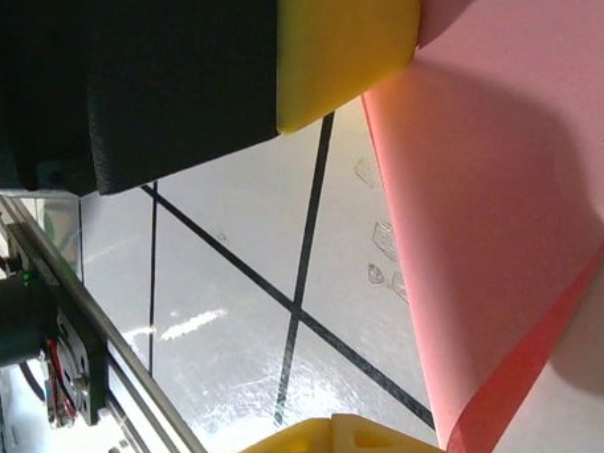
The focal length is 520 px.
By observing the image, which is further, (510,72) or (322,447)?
(510,72)

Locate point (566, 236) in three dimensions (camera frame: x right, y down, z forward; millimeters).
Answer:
(48, 2, 92)

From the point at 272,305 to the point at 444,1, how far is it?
0.10m

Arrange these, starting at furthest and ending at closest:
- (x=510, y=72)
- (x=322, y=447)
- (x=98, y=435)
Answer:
(x=98, y=435), (x=510, y=72), (x=322, y=447)

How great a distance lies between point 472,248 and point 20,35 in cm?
8.9

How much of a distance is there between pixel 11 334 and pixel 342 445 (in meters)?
0.34

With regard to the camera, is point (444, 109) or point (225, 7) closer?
point (225, 7)

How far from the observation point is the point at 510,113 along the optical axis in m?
0.10

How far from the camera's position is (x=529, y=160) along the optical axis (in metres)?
0.10

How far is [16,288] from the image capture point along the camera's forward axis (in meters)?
0.37

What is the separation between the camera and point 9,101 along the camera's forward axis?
0.312 ft

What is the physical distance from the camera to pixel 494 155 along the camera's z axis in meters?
0.10

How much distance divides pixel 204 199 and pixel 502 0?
126 mm

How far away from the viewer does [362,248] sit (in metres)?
0.13

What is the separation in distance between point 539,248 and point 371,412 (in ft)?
0.23

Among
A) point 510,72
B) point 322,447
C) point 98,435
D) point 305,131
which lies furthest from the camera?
point 98,435

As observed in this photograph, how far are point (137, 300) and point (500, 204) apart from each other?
0.685 feet

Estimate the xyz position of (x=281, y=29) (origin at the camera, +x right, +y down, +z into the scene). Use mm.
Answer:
(-3, -32, 87)

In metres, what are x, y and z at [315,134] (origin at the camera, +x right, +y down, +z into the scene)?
(0.004, -0.024, 0.142)

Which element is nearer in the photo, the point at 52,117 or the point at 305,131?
the point at 52,117

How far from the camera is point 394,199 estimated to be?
0.12 meters

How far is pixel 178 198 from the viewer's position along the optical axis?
21.2 centimetres

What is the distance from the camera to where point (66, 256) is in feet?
1.16
